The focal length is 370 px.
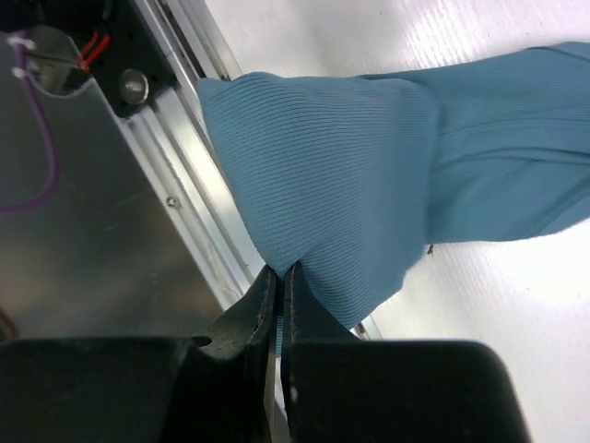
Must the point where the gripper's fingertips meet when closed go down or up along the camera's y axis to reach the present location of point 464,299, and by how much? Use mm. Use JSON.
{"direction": "down", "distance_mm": 41}

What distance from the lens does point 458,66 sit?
0.240 meters

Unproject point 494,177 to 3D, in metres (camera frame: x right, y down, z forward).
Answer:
(0.136, -0.032, 0.248)

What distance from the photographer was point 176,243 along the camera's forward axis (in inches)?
13.82

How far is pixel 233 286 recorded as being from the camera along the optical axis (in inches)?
13.65

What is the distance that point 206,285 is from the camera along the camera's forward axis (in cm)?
35.6

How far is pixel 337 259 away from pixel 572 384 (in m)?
0.266

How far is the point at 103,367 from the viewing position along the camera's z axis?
3.2 cm

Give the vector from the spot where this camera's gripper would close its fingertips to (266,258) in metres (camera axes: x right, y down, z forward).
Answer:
(-0.006, -0.007, -0.018)

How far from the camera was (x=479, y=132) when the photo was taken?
0.243 meters

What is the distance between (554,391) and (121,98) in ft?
1.423

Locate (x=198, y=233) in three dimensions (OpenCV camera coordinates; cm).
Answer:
(-9.2, 0.9, 34.2)

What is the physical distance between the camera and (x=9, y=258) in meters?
0.418

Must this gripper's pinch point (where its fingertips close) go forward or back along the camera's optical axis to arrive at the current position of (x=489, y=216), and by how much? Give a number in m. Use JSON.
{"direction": "forward", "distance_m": 0.105}

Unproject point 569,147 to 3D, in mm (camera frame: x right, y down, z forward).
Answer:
(176, -50, 232)

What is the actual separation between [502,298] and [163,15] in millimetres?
350

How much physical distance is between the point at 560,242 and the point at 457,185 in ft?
0.285

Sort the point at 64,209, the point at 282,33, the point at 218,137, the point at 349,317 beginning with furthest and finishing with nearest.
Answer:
the point at 64,209 > the point at 282,33 > the point at 349,317 > the point at 218,137

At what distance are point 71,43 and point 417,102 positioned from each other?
29.5 cm

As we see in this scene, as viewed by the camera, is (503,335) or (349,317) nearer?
(349,317)

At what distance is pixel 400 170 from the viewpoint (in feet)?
0.683

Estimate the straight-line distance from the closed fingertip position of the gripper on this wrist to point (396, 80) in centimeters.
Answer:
15.5

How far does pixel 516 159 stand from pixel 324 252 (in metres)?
0.179

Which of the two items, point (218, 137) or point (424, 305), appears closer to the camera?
point (218, 137)

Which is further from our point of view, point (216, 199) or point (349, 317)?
point (216, 199)

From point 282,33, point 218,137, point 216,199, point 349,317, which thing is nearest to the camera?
point 218,137

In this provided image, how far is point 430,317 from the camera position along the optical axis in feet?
0.988
